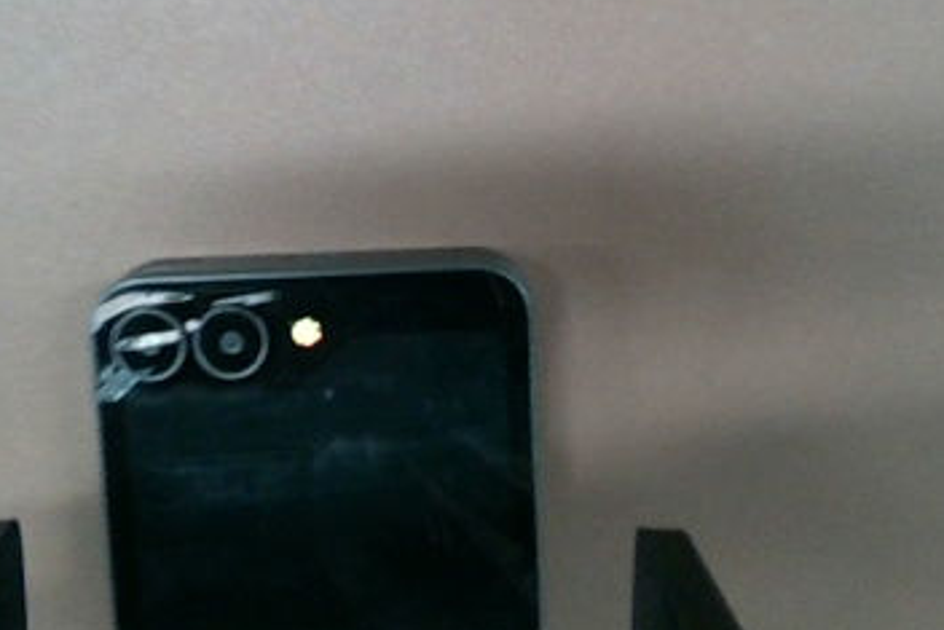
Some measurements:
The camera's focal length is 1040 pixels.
Camera frame question: should the TCP go up or down to point at the black flip phone located at (320, 465)? Answer: Up.
